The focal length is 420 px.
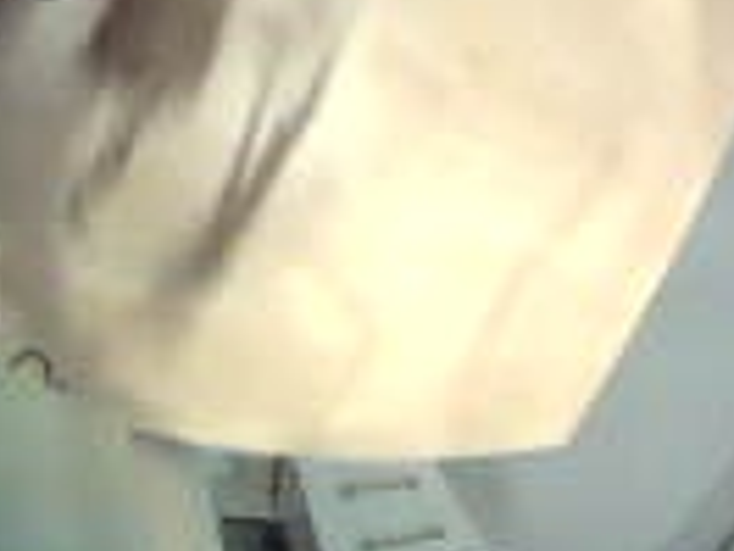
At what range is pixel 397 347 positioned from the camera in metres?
0.261

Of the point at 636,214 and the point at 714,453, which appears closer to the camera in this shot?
the point at 636,214

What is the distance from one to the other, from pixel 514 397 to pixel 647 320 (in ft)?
1.916

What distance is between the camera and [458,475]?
1.220 m

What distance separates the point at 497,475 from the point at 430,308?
1006mm

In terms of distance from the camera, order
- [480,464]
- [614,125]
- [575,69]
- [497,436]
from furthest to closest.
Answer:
[480,464] → [497,436] → [614,125] → [575,69]

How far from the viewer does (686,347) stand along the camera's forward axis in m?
0.635

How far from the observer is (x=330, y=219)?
0.691 feet

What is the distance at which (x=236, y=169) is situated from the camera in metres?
0.190

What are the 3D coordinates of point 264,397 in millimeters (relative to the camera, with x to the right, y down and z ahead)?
(-61, 69, 258)

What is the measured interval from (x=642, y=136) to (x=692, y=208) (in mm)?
109

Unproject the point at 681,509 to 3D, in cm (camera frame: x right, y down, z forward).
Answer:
(50.4, 49.1, 61.9)

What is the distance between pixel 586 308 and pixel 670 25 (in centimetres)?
21.9

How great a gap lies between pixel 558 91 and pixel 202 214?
189 mm

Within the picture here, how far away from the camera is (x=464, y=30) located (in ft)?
0.560

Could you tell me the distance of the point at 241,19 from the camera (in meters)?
0.157

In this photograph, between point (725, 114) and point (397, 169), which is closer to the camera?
point (397, 169)

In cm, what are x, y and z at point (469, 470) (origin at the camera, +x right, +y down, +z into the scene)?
(24.0, 55.6, 117.7)

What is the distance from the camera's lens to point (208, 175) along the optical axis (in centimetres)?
18.9

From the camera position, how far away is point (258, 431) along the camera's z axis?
0.889 ft

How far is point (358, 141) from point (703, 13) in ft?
0.818

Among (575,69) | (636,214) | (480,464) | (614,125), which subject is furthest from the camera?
(480,464)

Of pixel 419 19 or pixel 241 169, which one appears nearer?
pixel 419 19
